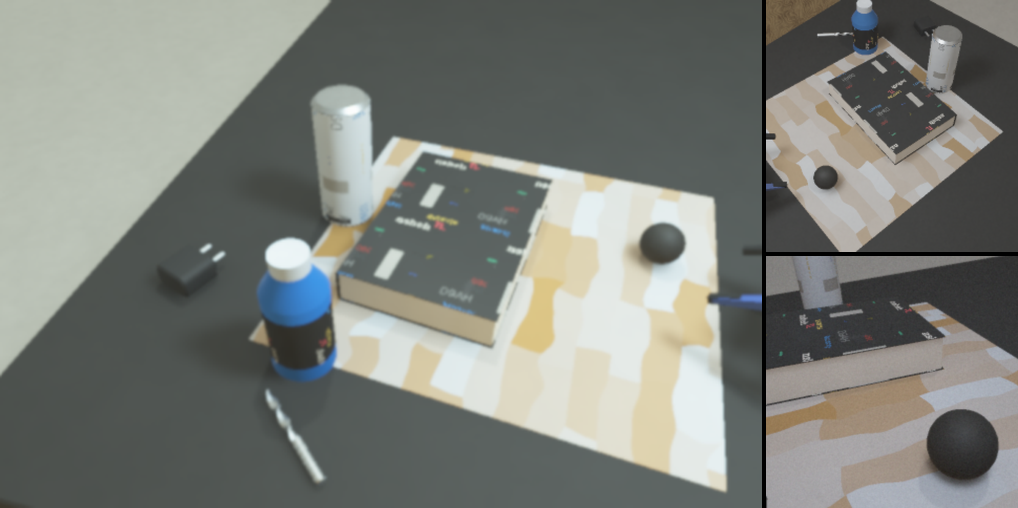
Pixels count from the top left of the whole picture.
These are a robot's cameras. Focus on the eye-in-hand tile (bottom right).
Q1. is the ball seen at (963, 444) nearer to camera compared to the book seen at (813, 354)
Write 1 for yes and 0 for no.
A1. 1

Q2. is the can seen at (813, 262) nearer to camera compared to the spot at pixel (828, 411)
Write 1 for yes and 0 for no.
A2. 0

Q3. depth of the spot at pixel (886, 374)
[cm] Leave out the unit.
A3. 25.6

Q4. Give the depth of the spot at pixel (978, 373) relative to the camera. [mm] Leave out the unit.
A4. 261

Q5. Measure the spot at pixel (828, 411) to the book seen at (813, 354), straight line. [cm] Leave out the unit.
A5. 5.1

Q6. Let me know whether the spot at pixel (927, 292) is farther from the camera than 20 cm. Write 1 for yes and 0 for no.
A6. 1

